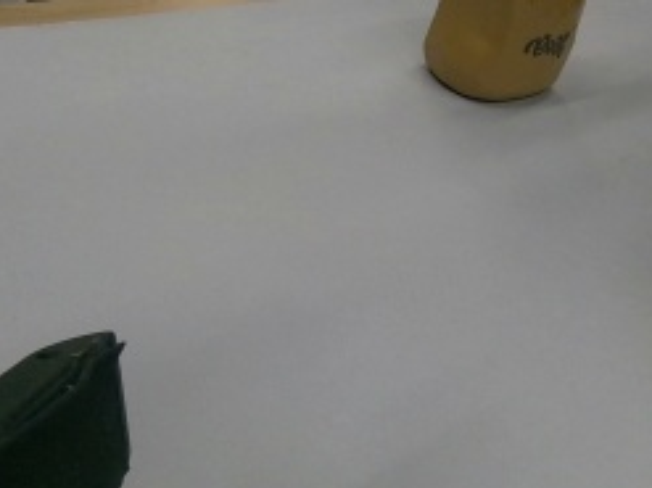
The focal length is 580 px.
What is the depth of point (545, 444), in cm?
17.1
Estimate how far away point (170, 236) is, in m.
0.22
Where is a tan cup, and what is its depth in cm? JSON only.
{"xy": [500, 40], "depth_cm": 30.1}
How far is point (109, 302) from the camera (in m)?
0.19
